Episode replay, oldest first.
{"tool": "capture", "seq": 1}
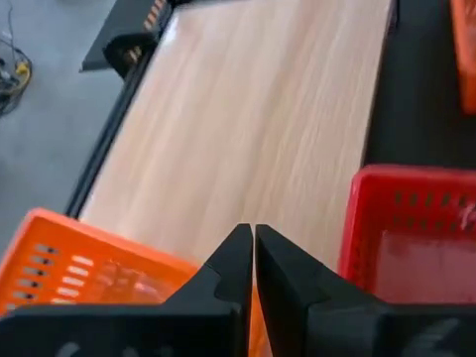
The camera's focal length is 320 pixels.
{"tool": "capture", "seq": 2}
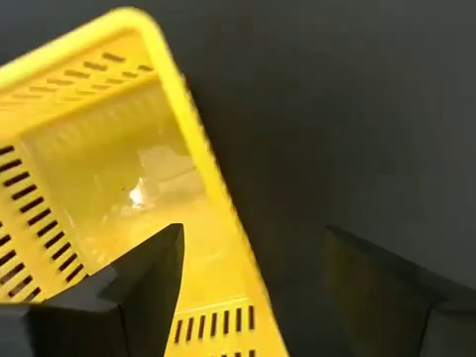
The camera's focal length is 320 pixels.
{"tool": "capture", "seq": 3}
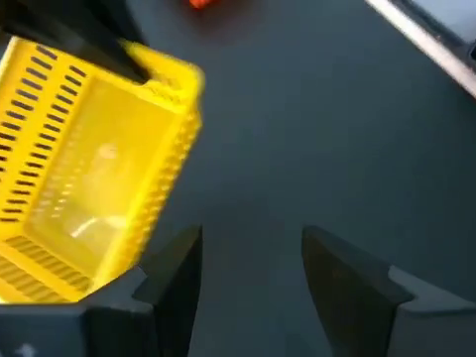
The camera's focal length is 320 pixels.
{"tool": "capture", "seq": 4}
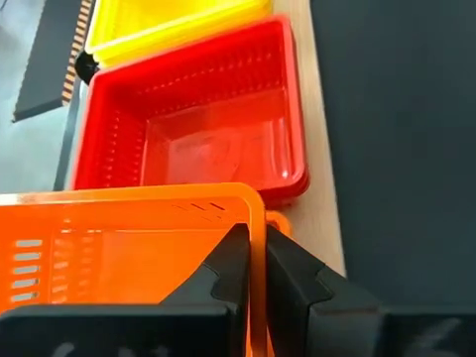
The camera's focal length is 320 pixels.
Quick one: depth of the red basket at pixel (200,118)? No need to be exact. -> 268 millimetres.
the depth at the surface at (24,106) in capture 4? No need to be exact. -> 2003 millimetres.
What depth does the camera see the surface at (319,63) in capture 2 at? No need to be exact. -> 141 millimetres.
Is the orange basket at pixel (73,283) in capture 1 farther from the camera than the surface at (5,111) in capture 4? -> No.
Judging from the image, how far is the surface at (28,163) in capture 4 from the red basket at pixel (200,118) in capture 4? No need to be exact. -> 1953 millimetres.
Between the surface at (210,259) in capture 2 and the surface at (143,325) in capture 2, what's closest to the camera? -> The surface at (143,325) in capture 2.
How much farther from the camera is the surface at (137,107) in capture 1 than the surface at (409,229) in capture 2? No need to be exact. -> 116 millimetres.
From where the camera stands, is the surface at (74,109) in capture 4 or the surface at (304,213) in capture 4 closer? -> The surface at (304,213) in capture 4.
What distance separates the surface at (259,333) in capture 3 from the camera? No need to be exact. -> 253 millimetres.
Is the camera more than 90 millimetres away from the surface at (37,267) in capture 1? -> Yes.
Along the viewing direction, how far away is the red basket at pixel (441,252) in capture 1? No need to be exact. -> 186 millimetres.
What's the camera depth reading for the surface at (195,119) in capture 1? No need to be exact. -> 250 millimetres.
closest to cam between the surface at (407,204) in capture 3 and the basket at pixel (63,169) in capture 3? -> The basket at pixel (63,169) in capture 3.
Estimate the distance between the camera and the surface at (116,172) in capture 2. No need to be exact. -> 166 millimetres.
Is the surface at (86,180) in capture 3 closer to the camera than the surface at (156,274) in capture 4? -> No.
